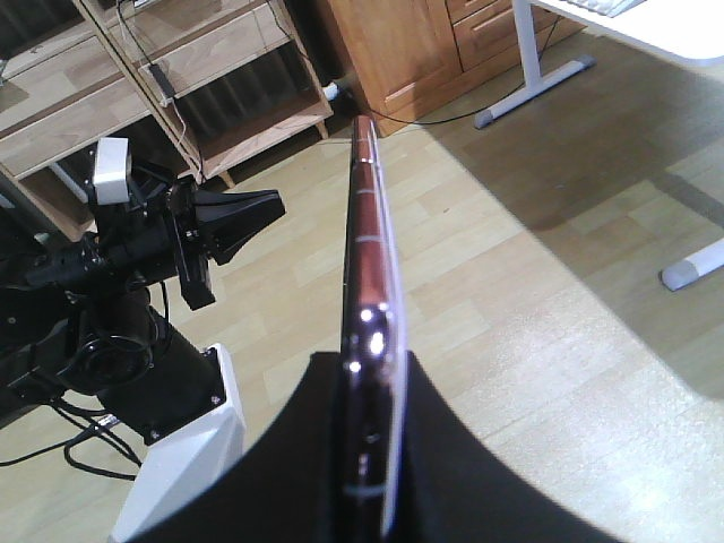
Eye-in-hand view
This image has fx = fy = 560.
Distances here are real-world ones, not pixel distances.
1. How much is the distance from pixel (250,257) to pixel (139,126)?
84 centimeters
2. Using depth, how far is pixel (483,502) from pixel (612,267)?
151 centimeters
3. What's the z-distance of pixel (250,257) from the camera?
202 centimeters
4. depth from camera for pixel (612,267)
144 centimeters
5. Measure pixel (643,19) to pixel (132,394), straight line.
100 centimeters
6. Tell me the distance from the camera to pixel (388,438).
9 centimeters
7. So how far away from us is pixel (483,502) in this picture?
7 centimeters
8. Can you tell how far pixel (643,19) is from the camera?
98 centimeters
